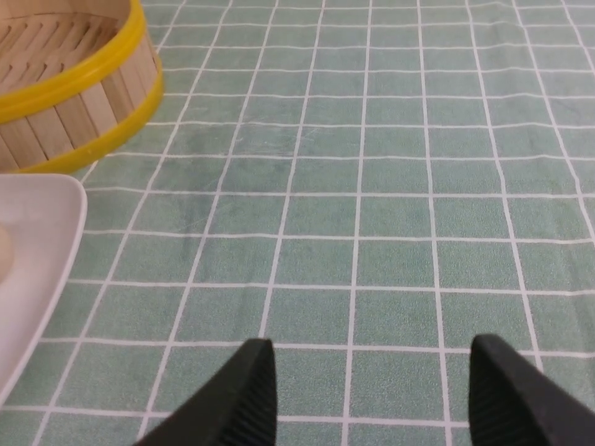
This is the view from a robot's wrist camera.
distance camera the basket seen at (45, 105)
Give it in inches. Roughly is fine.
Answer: Approximately 15 inches.
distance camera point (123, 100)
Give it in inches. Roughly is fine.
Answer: Approximately 17 inches.
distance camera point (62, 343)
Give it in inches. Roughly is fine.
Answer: Approximately 12 inches.
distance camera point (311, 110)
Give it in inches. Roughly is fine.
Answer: Approximately 18 inches.
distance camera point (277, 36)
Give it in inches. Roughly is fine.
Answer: Approximately 21 inches.
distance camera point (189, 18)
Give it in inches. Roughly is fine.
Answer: Approximately 22 inches.
